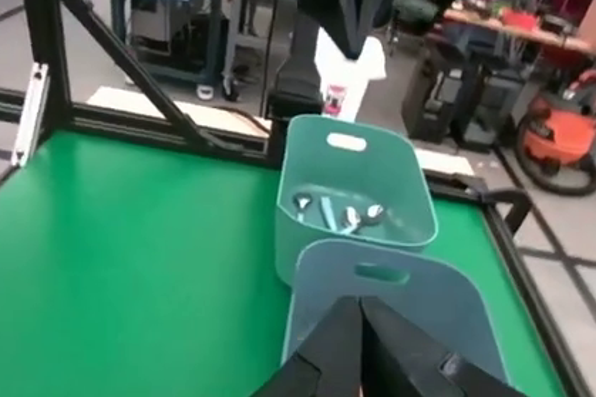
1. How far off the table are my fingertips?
322 millimetres
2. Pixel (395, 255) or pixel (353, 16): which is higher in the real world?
pixel (353, 16)
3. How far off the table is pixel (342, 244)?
115 millimetres
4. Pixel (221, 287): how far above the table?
0 millimetres
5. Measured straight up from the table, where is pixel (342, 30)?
309 millimetres
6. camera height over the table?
401 millimetres
